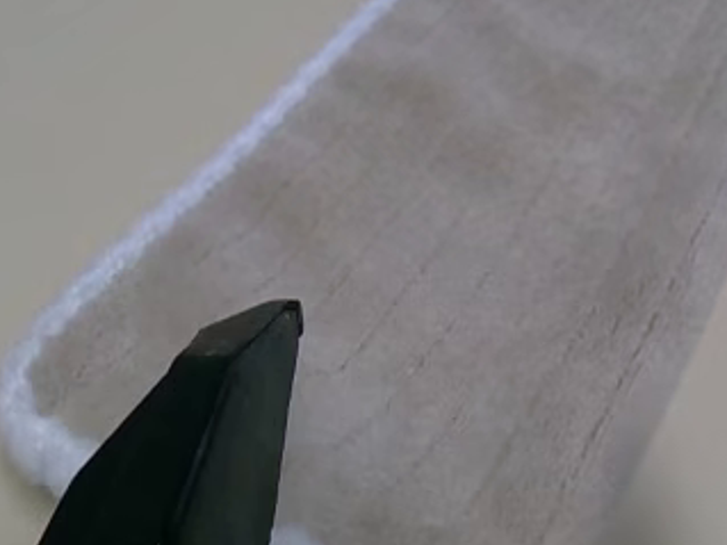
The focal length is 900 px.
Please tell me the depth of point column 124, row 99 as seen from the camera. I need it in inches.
9.6 inches
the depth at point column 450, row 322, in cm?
19.4 centimeters
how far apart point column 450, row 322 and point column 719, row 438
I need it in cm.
6.1 centimeters
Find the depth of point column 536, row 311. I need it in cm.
19.4 centimeters
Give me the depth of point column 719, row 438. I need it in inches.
7.0 inches
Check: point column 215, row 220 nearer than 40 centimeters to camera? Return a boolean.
true
